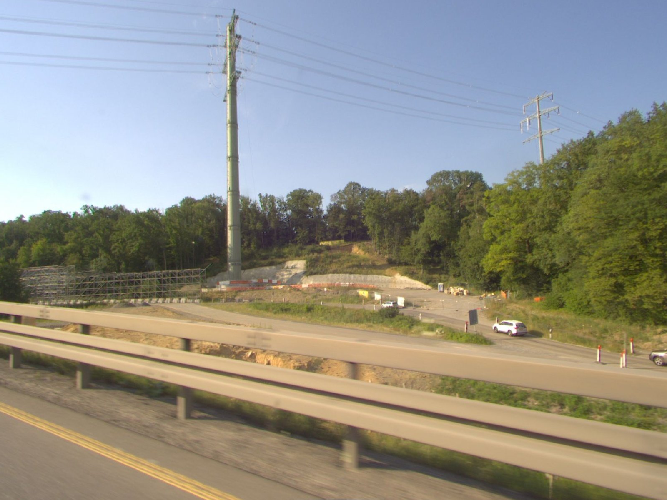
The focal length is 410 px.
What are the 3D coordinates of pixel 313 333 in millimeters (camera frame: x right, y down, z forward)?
(-2476, 10183, 51260)

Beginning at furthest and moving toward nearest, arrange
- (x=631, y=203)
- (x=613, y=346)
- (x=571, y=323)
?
(x=571, y=323) > (x=631, y=203) > (x=613, y=346)

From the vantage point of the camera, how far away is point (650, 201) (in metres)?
40.1

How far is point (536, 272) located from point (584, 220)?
33592mm

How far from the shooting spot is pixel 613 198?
46.4 meters

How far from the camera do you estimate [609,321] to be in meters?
48.1

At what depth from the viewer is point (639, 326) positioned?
44.3 meters

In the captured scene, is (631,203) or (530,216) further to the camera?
(530,216)

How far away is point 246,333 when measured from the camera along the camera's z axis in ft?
149

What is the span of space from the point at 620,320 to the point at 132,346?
174 feet

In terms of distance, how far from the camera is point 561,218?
61.7 metres

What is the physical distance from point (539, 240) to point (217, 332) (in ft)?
173

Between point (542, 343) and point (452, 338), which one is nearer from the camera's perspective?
point (542, 343)

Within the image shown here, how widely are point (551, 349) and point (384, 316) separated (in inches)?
1214

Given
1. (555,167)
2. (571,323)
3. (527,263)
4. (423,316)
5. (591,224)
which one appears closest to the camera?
(591,224)

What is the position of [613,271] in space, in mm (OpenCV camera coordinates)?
(31044, 2281, 45137)

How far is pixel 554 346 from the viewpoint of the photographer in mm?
41750

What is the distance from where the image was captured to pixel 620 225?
1799 inches

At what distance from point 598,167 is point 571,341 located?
2118 centimetres

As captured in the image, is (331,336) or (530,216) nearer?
(331,336)

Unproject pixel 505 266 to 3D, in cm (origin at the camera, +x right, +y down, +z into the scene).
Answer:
(3057, 280, 7225)

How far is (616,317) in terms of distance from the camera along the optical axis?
47.9 metres

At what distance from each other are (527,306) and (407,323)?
73.6ft
